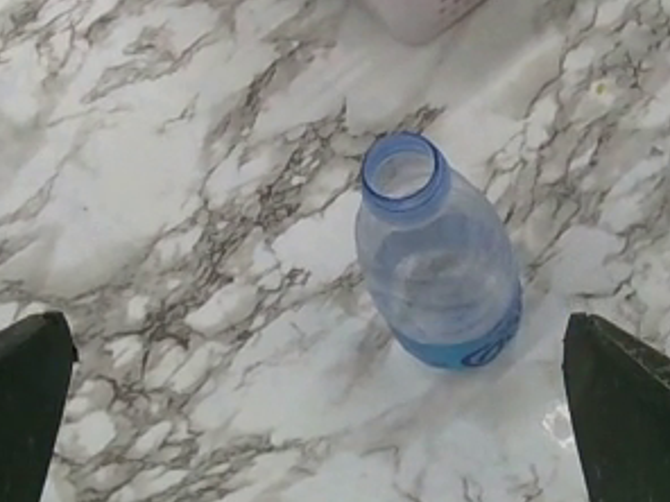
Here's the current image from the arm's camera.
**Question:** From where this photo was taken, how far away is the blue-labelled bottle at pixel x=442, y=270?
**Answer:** 33.4 centimetres

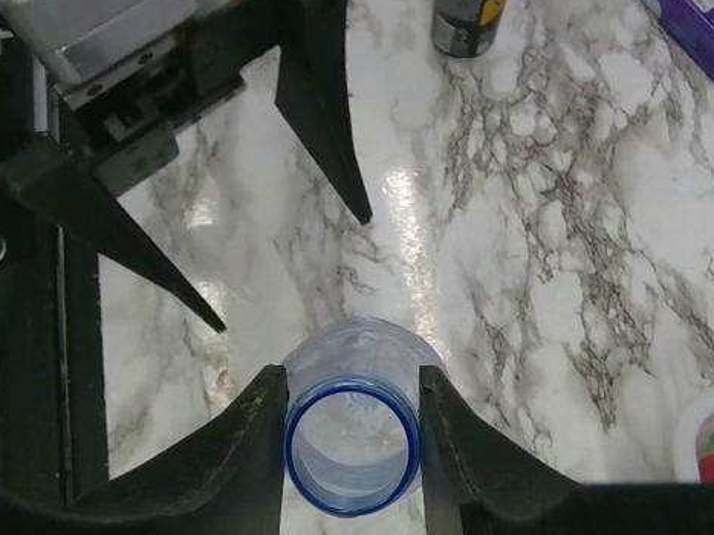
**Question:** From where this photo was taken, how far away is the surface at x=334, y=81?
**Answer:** 25.1 centimetres

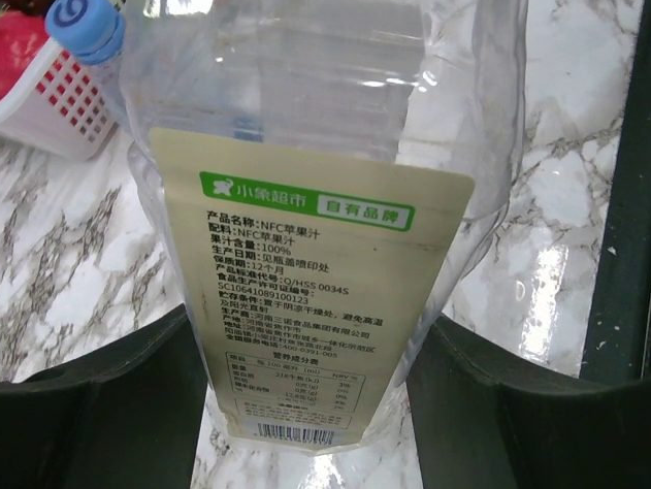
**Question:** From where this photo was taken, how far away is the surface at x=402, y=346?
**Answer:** 9.5 centimetres

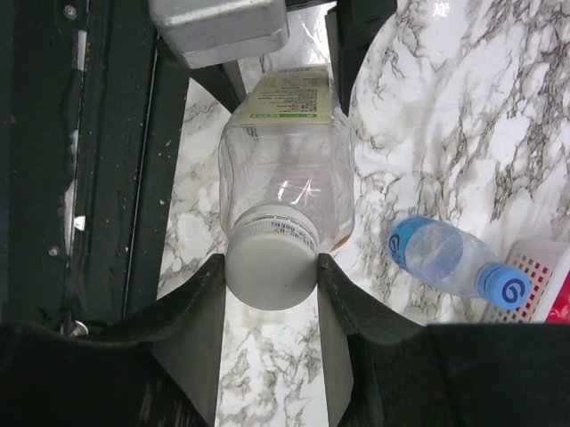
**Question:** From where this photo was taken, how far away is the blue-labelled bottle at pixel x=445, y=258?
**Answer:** 30.3 centimetres

